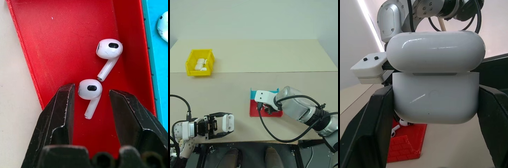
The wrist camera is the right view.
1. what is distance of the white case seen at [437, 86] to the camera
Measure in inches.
3.3 in
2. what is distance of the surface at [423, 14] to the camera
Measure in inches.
10.6 in
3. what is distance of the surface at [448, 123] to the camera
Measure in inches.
3.5 in
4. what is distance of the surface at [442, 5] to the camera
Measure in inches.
11.2 in
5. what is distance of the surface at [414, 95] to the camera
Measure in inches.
3.4 in
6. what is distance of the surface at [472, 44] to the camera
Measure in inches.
2.9 in
